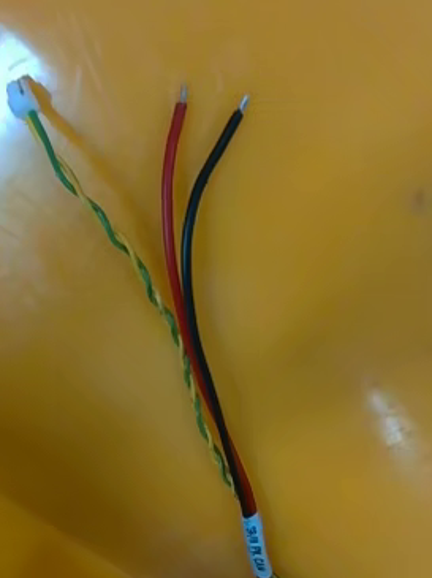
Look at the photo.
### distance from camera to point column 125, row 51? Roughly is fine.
10 centimetres

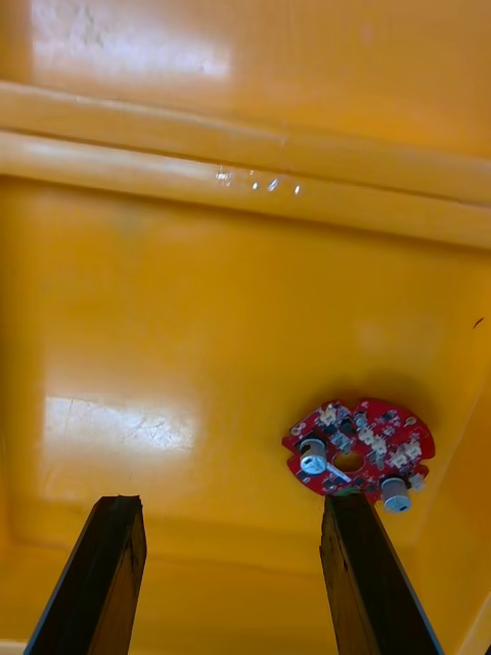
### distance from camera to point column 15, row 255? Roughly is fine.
22 centimetres

